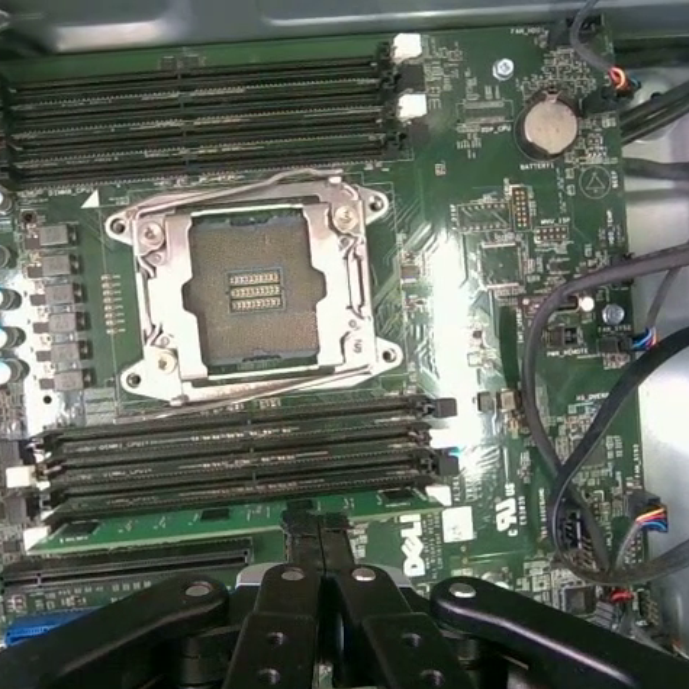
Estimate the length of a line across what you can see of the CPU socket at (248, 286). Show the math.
Physical size ≈ 8.3 cm
Edges: (139, 297), (368, 275)
Size in pixels = √((368 − 139)² + (297 − 275)²) = 230 px
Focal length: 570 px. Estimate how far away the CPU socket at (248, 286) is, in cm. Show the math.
Distance = focal length × physical size / size in pixels = 570 × 8.3 / 230 = 20.6 cm
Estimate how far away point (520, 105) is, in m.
0.213
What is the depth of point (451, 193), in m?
0.212
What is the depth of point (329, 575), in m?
0.111
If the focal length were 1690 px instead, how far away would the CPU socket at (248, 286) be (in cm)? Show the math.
Distance = focal length × physical size / size in pixels = 1690 × 8.3 / 230 = 61.0 cm
